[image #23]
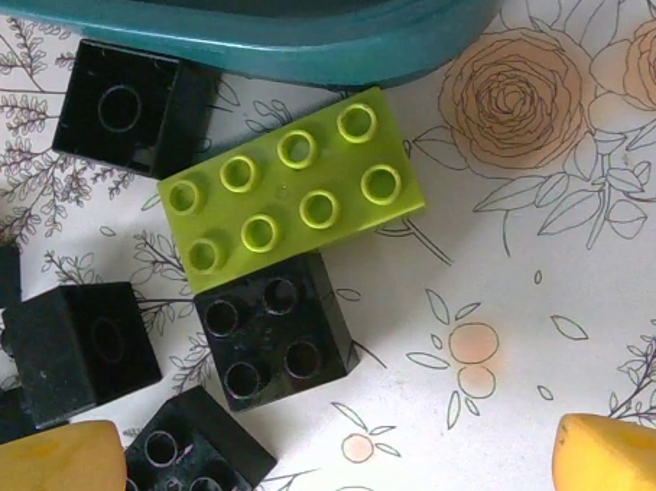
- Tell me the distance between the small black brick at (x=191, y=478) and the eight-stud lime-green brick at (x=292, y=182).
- 7.9 cm
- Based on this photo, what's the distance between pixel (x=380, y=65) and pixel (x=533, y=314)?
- 7.5 cm
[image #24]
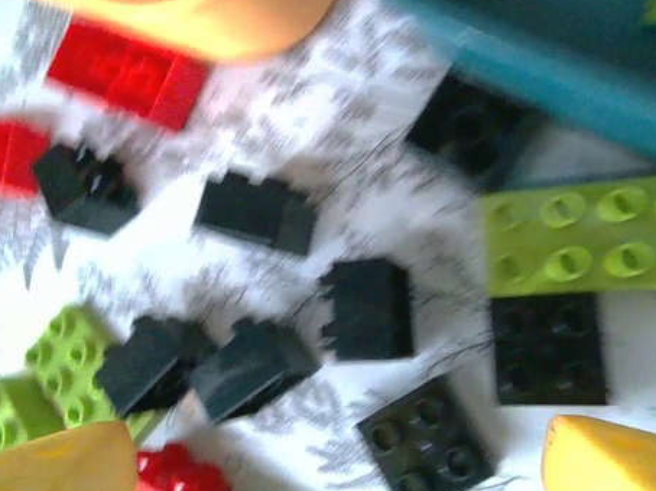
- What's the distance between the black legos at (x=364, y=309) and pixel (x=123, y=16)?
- 12.3 cm
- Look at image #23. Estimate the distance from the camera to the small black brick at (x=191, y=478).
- 14.4 cm
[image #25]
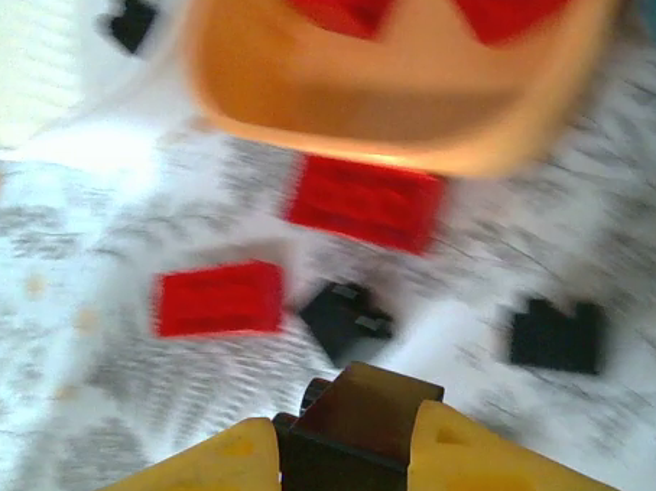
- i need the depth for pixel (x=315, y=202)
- 24.4 cm
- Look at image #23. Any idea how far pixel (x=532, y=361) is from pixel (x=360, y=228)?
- 5.7 cm
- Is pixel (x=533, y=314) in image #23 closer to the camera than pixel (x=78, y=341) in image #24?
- yes
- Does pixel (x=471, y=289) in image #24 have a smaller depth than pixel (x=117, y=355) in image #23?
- no
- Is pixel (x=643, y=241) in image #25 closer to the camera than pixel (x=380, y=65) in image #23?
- no
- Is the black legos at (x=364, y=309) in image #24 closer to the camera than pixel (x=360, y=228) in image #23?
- no
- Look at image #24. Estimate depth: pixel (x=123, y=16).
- 18.2 cm
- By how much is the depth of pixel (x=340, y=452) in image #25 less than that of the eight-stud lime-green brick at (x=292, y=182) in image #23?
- 6.2 cm
